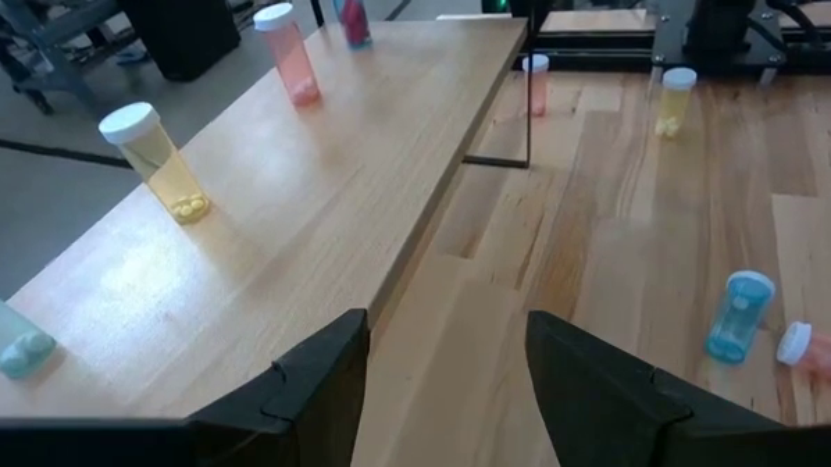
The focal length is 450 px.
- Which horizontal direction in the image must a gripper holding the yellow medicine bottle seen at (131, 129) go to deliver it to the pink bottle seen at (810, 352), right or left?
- right
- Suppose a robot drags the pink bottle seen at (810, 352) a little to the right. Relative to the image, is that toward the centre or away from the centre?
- away from the centre
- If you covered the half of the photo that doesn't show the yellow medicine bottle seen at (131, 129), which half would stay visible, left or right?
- left
